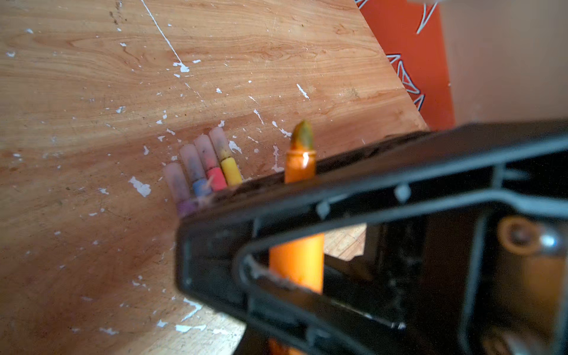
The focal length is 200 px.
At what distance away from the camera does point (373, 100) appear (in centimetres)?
43.4

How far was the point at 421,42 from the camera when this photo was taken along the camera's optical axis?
56.0 centimetres

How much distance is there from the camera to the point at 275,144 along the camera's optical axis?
26.5 centimetres

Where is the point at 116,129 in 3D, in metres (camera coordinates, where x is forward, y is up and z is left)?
(0.183, 0.036, 0.158)

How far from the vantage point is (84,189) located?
6.23 inches

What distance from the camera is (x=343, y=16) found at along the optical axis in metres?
0.503

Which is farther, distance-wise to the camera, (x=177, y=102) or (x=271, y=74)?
(x=271, y=74)

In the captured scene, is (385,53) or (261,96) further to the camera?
(385,53)

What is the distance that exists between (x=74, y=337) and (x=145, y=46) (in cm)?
25.1

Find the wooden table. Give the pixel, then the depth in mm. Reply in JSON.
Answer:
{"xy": [92, 77], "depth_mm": 187}

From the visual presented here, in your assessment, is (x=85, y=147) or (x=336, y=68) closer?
(x=85, y=147)

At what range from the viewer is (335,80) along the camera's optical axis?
387mm

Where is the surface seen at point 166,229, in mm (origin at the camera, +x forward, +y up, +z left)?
(176, -49, 108)

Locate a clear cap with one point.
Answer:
(221,141)

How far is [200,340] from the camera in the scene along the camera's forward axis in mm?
161

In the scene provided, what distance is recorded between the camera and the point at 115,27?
0.700 feet

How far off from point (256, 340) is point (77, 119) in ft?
0.729

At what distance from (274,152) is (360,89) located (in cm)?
27.3

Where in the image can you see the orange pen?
(299, 167)

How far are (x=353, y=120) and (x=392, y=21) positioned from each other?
17.15 inches
